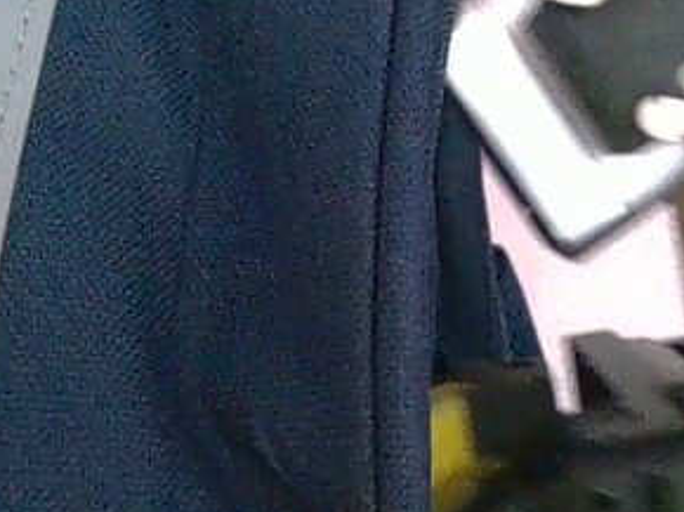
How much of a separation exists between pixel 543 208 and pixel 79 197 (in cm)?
6.0

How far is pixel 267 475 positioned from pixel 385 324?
3.2cm

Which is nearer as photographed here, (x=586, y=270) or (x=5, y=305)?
(x=5, y=305)

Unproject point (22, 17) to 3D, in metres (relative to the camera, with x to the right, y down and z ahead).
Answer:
(-0.043, -0.032, 0.126)

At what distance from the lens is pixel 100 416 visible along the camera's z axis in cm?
11.6

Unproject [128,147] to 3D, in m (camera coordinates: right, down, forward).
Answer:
(-0.028, -0.014, 0.124)

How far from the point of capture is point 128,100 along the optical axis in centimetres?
12.5

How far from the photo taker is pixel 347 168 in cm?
9.8

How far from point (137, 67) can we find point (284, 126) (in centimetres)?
2.8

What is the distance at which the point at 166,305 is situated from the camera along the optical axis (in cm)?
12.0

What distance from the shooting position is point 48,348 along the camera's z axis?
0.116 metres

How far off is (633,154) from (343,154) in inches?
1.56

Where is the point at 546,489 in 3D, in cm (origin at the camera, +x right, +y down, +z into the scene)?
(2.3, 2.6, 10.1)

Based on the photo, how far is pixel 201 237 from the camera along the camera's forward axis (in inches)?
4.76

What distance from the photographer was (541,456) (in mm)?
111

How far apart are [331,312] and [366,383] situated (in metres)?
0.011

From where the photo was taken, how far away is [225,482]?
0.114 meters

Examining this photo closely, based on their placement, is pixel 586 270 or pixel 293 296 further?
pixel 586 270

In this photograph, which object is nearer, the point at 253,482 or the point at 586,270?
the point at 253,482

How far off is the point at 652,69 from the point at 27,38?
81 mm

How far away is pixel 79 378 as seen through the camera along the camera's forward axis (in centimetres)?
11.6
